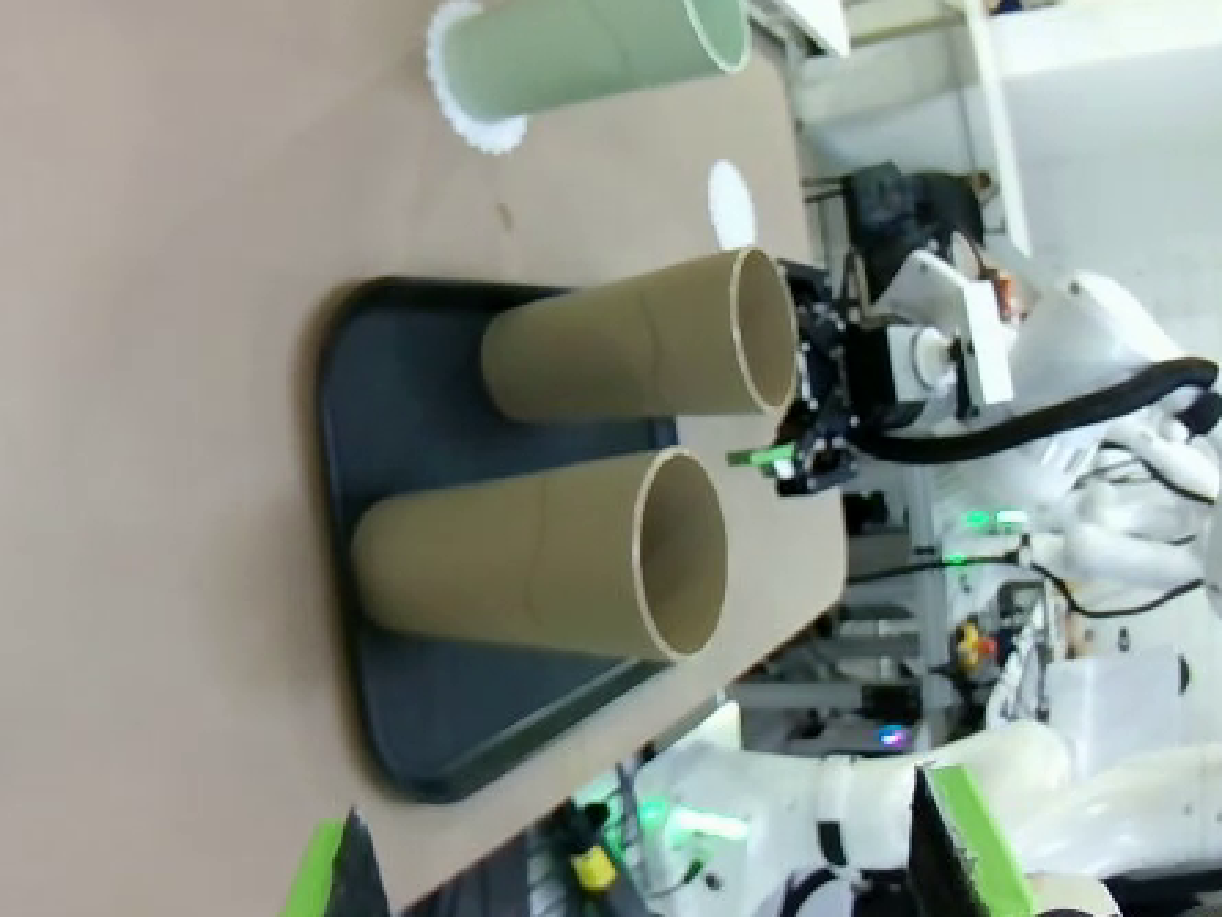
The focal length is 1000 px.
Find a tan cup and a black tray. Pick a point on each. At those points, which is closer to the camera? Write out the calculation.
Tan cup: at (597, 558), depth ≈ 36.5 cm
Black tray: at (457, 712), depth ≈ 50.5 cm
Depths: 36.5 < 50.5
Closer to the camera: tan cup
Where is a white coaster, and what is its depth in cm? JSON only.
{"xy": [492, 135], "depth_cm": 57.9}
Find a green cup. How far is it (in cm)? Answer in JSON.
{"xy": [652, 17], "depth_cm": 46.9}
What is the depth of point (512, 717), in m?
0.544
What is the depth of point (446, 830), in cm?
48.9
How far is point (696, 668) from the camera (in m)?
0.742
